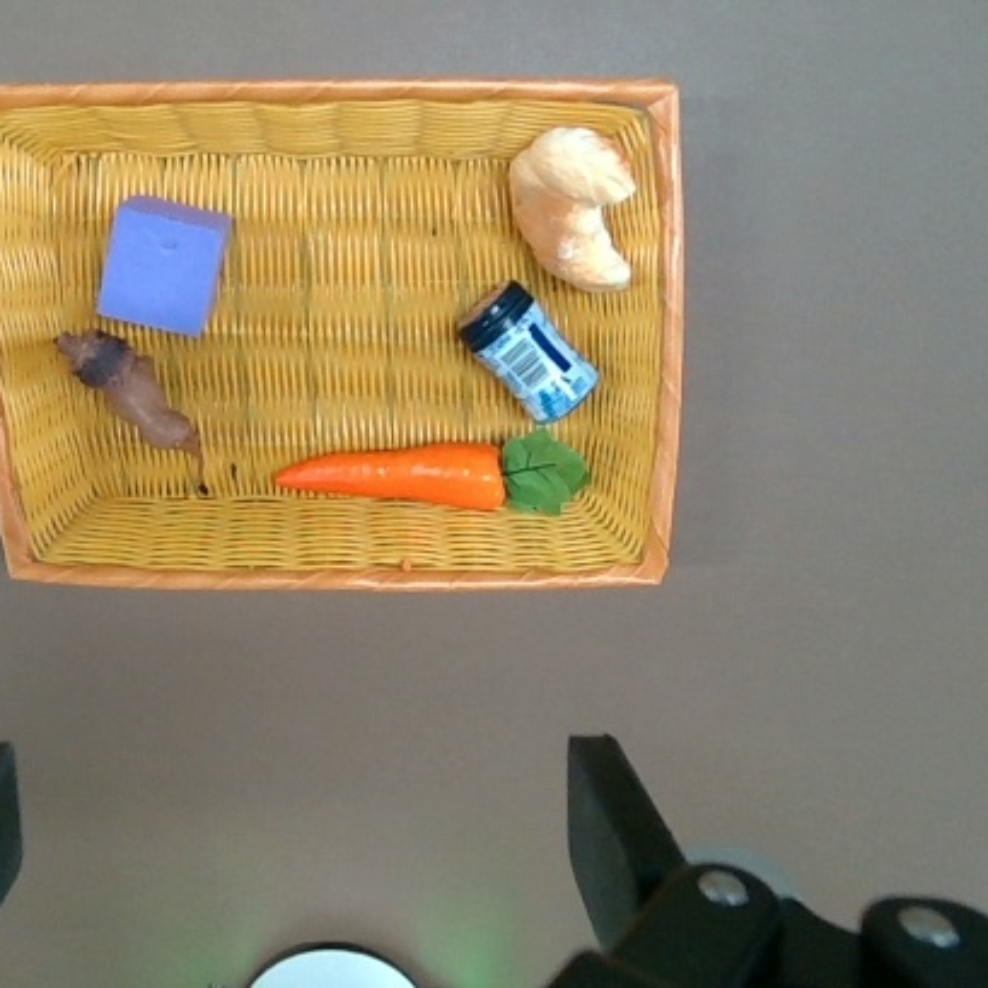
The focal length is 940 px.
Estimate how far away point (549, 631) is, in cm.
62.3
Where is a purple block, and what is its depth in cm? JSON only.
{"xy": [167, 245], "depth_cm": 51.0}
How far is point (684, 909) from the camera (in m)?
0.101
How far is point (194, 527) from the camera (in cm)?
58.4
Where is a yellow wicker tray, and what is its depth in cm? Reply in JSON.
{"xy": [361, 189], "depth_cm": 56.0}
